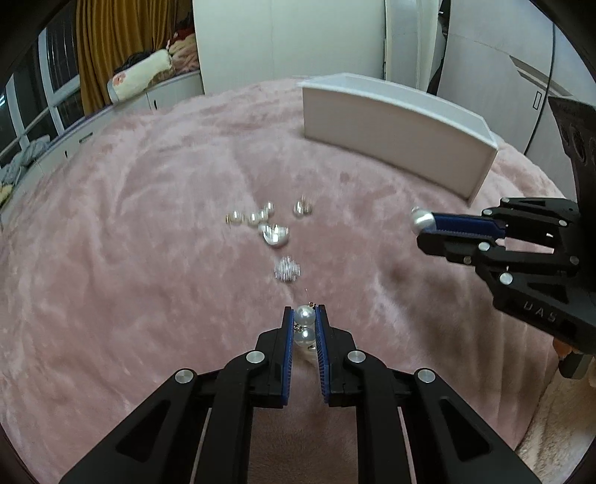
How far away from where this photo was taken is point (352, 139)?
0.300m

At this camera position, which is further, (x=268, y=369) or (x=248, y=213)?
(x=248, y=213)

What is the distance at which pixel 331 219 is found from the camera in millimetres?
222

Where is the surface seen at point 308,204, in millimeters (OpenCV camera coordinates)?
(9, -54, 232)

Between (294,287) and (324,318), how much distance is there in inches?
2.83

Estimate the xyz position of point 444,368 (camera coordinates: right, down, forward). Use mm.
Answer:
(114, 88, 138)

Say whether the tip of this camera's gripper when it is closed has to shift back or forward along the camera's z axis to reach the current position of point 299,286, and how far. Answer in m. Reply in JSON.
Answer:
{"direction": "forward", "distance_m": 0.048}

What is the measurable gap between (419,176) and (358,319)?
0.773ft

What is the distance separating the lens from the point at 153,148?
0.979 feet

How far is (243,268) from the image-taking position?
0.586 feet

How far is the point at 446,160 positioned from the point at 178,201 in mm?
327

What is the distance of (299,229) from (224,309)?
0.102 metres

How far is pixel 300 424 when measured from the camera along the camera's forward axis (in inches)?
4.44

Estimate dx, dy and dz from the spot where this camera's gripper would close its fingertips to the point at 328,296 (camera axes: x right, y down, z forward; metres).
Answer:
(0.022, -0.004, 0.043)

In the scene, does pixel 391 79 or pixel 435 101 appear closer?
pixel 435 101

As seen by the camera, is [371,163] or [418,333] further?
[371,163]

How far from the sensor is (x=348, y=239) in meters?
0.207

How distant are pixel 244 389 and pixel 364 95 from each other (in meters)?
0.313

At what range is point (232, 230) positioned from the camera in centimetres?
20.1

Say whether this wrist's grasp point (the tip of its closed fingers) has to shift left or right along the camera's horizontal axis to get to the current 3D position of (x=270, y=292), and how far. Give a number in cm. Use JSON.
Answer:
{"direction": "left", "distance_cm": 2.2}

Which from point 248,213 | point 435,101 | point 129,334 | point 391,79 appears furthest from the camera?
point 391,79

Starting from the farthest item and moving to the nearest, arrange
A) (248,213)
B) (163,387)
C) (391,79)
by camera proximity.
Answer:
1. (391,79)
2. (248,213)
3. (163,387)

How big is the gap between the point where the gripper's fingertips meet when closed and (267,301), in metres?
0.042

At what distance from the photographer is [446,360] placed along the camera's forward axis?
142 millimetres

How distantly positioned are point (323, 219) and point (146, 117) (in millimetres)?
590

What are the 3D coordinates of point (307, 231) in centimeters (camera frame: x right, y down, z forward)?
(0.7, -2.3, 21.1)

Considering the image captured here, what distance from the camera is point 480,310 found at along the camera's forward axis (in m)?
0.165
